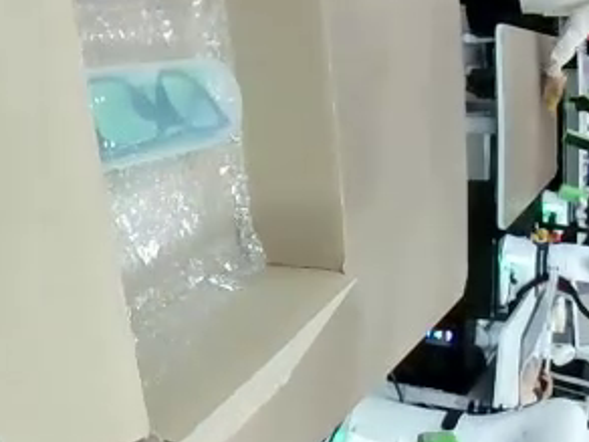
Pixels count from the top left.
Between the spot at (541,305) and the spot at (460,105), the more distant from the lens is the spot at (541,305).
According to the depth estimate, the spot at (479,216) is 2.32m from the camera.
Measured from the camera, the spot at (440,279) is 1.14m away.
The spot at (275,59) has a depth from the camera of 0.52m.
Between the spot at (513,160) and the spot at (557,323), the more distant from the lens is the spot at (557,323).
